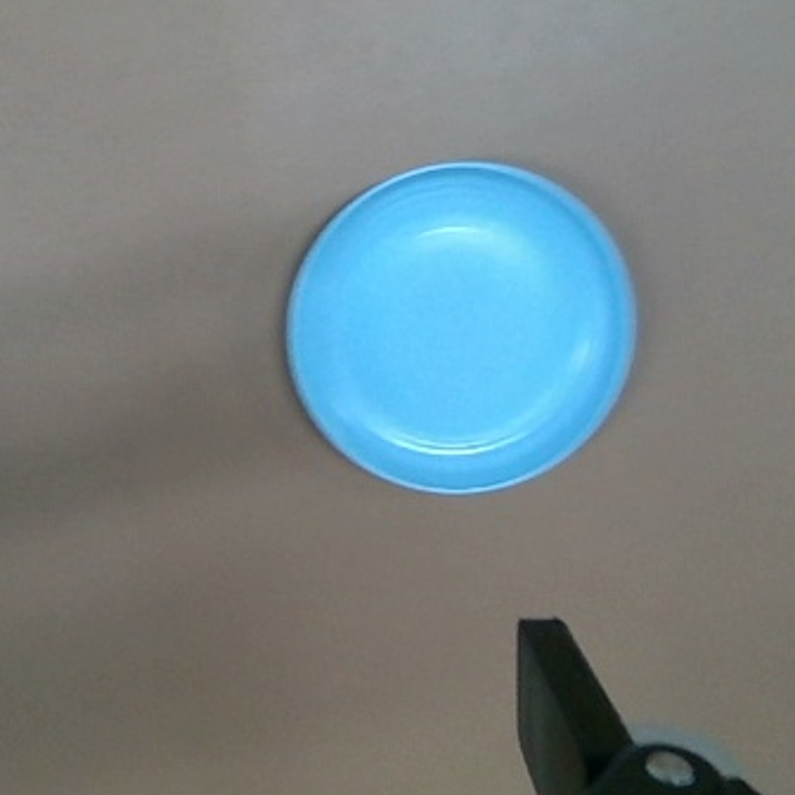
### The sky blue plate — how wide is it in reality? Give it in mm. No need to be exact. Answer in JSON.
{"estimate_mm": 202}

